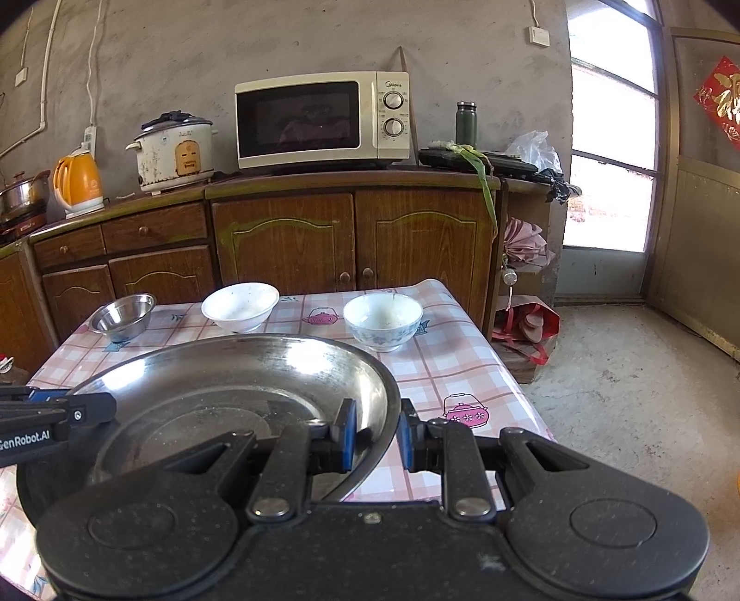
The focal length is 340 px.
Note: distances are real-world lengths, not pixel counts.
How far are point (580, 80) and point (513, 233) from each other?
114.5cm

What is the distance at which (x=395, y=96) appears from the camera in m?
0.75

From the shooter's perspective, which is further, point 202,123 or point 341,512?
point 202,123

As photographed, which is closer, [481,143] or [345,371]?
[345,371]

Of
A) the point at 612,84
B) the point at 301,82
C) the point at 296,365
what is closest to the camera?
the point at 296,365

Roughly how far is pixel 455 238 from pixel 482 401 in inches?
21.50

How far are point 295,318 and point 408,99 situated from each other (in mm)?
627

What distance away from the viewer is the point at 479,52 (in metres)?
1.00

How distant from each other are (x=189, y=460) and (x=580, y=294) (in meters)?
2.08

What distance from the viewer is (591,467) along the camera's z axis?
62 millimetres

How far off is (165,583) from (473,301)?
3.246ft

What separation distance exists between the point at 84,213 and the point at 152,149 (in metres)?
0.32

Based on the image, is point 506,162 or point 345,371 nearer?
point 345,371

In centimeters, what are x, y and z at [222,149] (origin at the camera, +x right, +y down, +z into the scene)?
(-58.3, -68.4, 112.8)

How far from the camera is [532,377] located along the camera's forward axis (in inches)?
44.64

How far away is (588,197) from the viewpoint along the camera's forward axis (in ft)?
4.91

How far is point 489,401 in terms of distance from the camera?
0.44 meters

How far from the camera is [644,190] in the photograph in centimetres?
148.0

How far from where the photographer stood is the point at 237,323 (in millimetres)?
577

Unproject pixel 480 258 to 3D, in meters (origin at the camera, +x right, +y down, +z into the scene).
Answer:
(0.297, -0.180, 0.903)

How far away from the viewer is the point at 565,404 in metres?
1.04

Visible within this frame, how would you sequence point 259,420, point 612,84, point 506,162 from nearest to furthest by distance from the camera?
1. point 259,420
2. point 506,162
3. point 612,84

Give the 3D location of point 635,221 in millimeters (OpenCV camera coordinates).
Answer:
(1612, -628, 1578)
